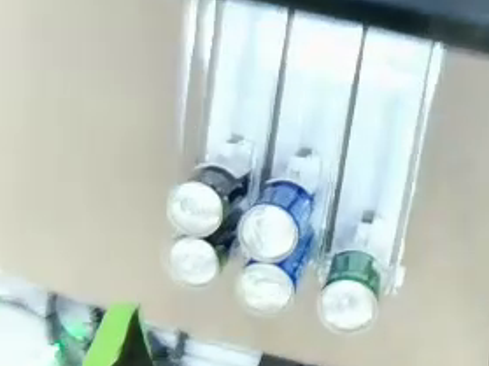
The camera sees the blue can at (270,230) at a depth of 53 centimetres.
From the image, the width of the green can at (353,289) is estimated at 5 centimetres.
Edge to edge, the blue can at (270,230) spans 5 centimetres.
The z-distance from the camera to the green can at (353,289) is 53 centimetres.
